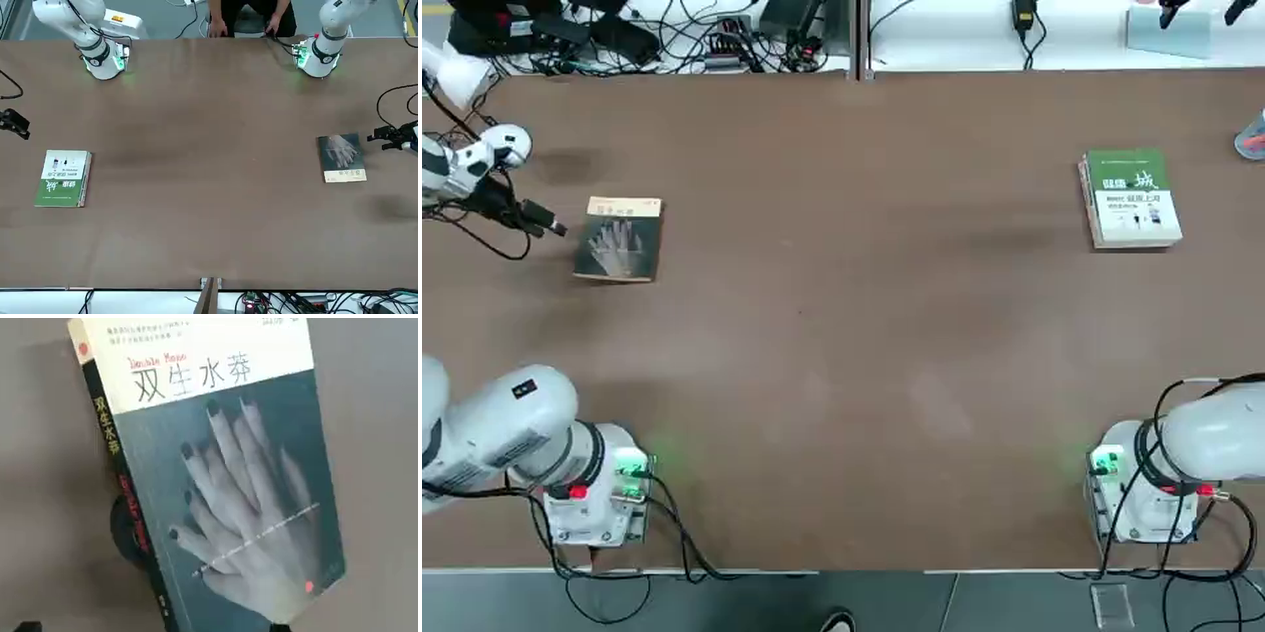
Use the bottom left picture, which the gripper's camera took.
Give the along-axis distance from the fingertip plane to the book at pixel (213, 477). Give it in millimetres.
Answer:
around 84 mm
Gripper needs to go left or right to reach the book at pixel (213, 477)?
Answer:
right
